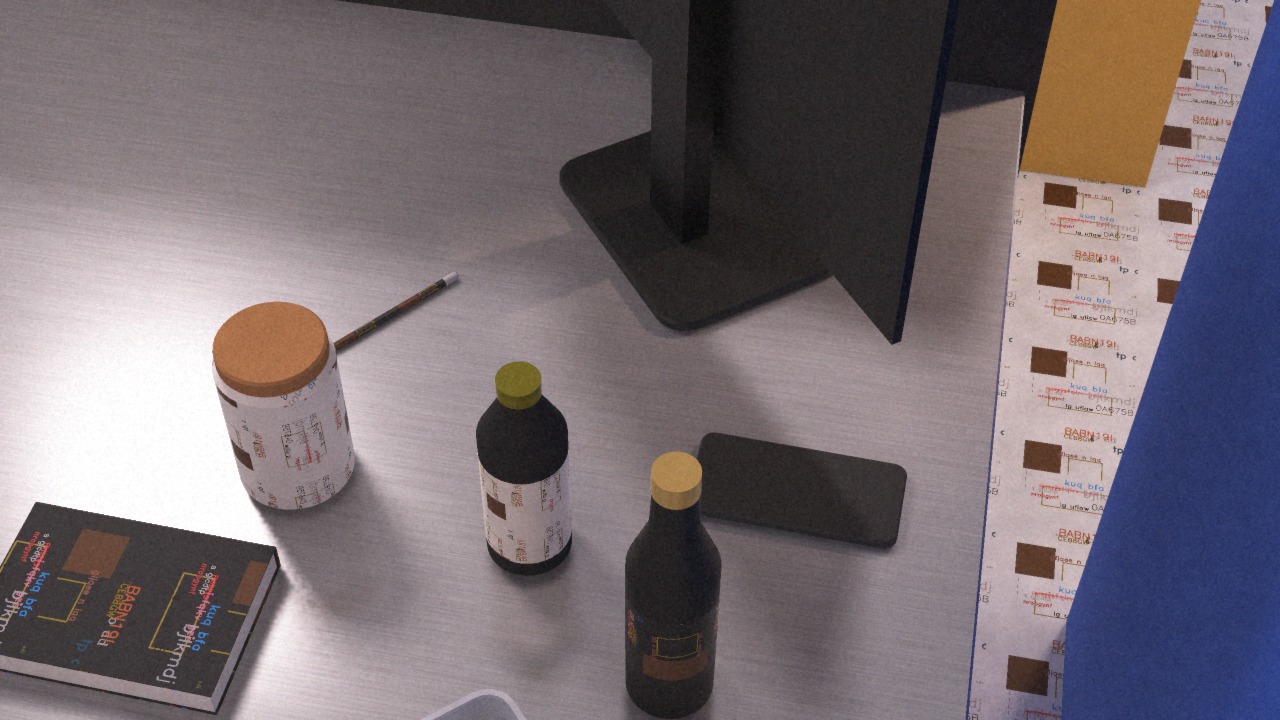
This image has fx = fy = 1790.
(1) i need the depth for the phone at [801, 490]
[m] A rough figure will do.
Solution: 1.3 m
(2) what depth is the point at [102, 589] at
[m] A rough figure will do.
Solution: 1.2 m
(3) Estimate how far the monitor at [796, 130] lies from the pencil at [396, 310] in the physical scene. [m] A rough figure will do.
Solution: 0.4 m
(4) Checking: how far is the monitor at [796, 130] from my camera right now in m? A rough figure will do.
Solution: 1.3 m
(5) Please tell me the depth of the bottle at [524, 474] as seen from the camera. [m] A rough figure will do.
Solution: 1.2 m
